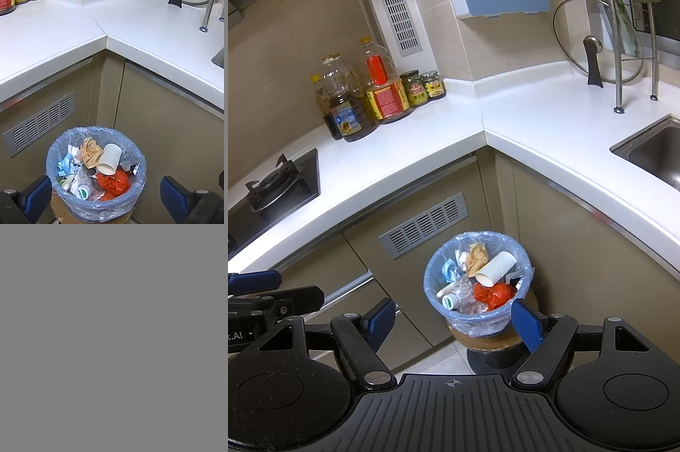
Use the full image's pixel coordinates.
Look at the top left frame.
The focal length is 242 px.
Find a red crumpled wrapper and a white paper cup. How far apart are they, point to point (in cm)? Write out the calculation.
Red crumpled wrapper: pixel (114, 183), depth ≈ 56.0 cm
White paper cup: pixel (109, 158), depth ≈ 59.9 cm
Difference across the image ≈ 5.4 cm
Depth difference = 59.9 - 56.0 = 3.9 cm
Total distance = sqrt(difference across the image^2 + depth difference^2) = sqrt(5.4^2 + 3.9^2) = 6.7 cm
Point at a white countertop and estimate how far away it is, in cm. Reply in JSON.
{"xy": [35, 46], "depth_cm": 50.8}
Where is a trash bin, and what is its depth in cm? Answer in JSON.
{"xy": [96, 176], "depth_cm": 57.2}
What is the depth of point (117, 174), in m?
0.573
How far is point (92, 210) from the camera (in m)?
0.518
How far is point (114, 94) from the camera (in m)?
0.703
